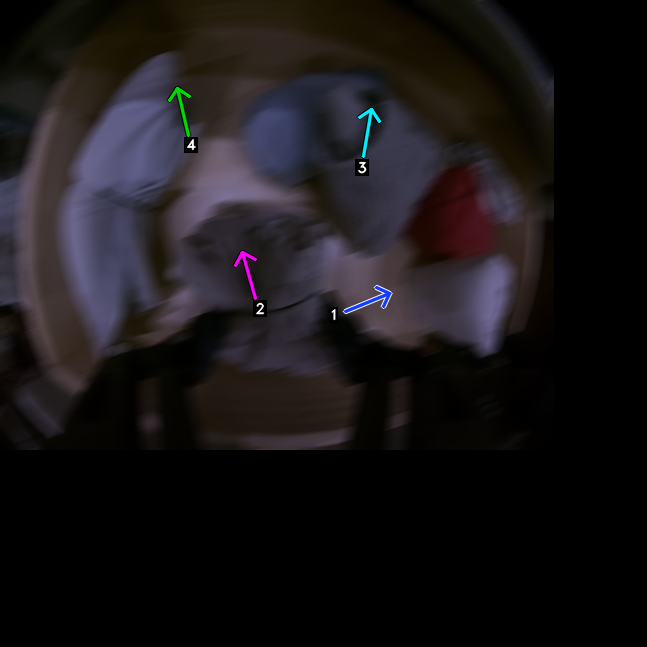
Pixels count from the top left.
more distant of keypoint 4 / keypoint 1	Keypoint 1
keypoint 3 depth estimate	6.8 cm
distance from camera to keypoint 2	9.6 cm
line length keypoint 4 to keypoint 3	9.7 cm
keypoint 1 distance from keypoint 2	12.3 cm
